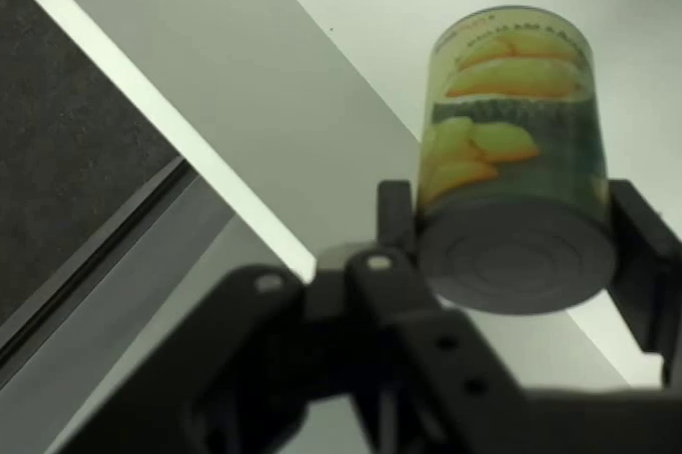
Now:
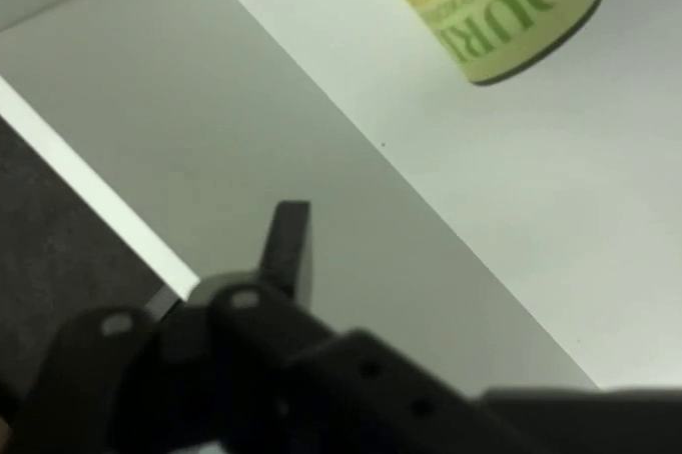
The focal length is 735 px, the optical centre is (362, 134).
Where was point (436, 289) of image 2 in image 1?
[374, 153]
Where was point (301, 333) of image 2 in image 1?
on the gripper
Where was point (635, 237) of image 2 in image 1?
hidden
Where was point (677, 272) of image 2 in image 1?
hidden
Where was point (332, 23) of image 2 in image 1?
out of view
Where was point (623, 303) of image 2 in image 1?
hidden
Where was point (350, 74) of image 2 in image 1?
out of view
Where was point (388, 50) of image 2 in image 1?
out of view
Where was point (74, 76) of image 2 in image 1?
out of view
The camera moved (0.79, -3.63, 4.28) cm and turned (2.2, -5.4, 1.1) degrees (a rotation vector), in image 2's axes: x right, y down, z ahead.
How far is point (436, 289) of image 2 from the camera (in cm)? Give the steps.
In image 1: (374, 153)
Lens distortion: small
With the camera's turn undone = (374, 153) rotated by (-2.2, 5.4, -1.1) degrees = (444, 181)
Disparity in y = 181 - 289 = -108 px
Pixels from centre = 181 - 134 = 47 px
Depth = (focal length × move down - pixels from centre × move ahead) / disparity = (735 × (-3.63) - 47 × 4.28) / (-108) = (-2668.05 - 201.16) / (-108) = -2869.21 / (-108) = 26.6 cm
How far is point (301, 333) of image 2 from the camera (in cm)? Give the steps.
In image 1: it moves with the camera, so can't triangulate
Depth ≈ 10.4 cm
